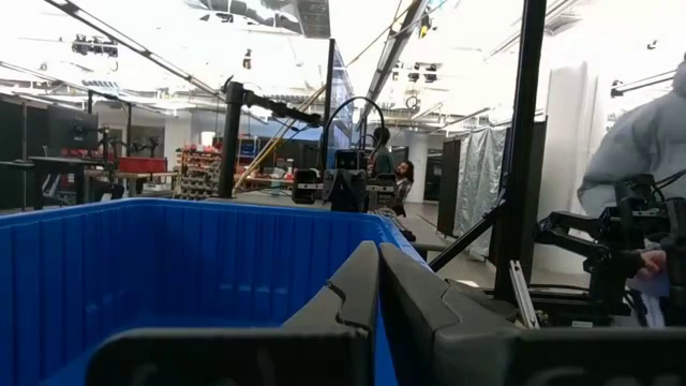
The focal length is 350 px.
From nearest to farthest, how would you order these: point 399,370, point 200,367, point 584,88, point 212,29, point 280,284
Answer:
point 200,367
point 399,370
point 280,284
point 584,88
point 212,29

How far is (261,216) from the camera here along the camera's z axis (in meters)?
0.372

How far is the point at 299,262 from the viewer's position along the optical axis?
37.1cm

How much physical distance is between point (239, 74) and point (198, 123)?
0.901 meters

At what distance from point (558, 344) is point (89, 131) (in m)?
4.905

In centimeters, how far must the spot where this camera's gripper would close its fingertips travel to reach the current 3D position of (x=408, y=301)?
3.9

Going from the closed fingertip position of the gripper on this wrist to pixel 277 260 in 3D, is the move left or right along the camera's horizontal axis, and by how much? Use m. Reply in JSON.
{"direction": "left", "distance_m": 0.084}

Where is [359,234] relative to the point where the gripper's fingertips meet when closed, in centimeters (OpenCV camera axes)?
(0.4, 2.1, 26.0)

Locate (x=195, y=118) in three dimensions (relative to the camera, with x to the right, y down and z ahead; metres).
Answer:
(-2.115, -1.093, 4.860)

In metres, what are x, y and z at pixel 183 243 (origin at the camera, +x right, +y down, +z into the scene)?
(-0.177, 0.052, 0.377)

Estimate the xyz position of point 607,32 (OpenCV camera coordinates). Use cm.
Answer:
(244.9, -153.4, 322.2)

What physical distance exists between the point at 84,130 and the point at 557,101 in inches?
199.56

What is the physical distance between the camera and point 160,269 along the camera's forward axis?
37.9 cm

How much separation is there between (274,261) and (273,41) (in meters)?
4.855

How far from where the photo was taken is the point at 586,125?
3.265 meters

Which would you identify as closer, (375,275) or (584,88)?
(375,275)

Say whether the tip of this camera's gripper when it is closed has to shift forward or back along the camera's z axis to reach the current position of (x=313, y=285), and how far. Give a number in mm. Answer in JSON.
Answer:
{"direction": "forward", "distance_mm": 261}

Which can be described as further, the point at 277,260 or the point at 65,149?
the point at 65,149

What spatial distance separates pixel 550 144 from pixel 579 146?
24.9 cm

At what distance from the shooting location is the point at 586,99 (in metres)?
3.265

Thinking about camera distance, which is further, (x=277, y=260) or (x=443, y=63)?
(x=443, y=63)

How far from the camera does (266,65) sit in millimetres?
4753

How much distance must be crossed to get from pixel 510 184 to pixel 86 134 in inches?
180.81

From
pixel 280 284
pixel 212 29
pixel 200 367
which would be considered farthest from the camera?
pixel 212 29

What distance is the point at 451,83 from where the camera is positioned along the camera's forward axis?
481.9cm

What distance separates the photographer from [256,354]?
35 millimetres

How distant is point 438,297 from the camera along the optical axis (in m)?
0.069
